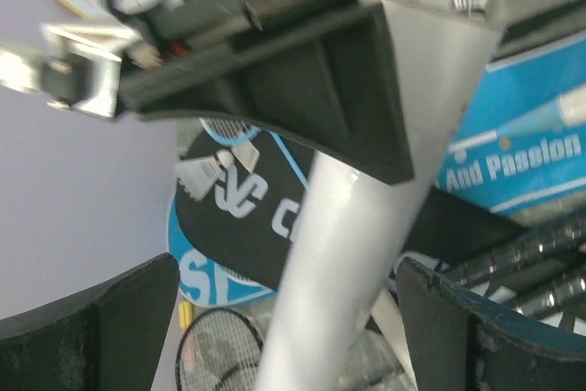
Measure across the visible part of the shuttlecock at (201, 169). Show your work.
Actual size ≈ 7.5 cm
Edges: (184, 187), (221, 150)
Apparent size = √((221 - 184)² + (187 - 150)²) = 52 px
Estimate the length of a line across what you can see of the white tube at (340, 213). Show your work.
Actual size ≈ 6.0 cm
Edges: (305, 198), (403, 240)
Apparent size = √((403 - 305)² + (240 - 198)²) = 107 px
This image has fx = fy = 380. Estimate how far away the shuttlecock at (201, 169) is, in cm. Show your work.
Depth = focal length × actual size / apparent size = 380 × 7.5 / 52 = 54.8 cm
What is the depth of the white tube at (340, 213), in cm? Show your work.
Depth = focal length × actual size / apparent size = 380 × 6.0 / 107 = 21.3 cm
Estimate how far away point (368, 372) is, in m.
0.415
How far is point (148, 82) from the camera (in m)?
0.140
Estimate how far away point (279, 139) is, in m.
0.481
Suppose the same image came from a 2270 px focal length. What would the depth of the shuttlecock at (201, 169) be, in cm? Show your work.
Depth = focal length × actual size / apparent size = 2270 × 7.5 / 52 = 327.4 cm
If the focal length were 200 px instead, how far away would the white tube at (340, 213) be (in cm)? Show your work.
Depth = focal length × actual size / apparent size = 200 × 6.0 / 107 = 11.2 cm
